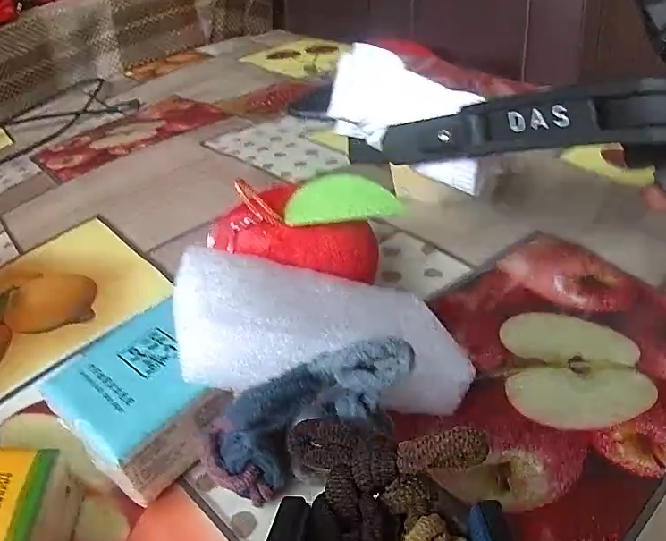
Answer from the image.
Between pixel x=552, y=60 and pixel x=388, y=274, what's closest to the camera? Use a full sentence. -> Measured from the camera, the closer of pixel x=552, y=60 and pixel x=388, y=274 is pixel x=388, y=274.
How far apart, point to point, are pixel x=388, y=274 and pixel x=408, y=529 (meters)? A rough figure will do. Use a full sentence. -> The straight-line distance between pixel x=388, y=274 and pixel x=408, y=529 is 0.16 m.
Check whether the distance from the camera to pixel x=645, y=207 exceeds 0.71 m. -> no
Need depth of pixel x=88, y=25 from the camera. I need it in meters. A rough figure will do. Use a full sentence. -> The estimated depth of pixel x=88, y=25 from the camera is 0.68 m.
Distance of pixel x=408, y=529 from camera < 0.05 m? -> no
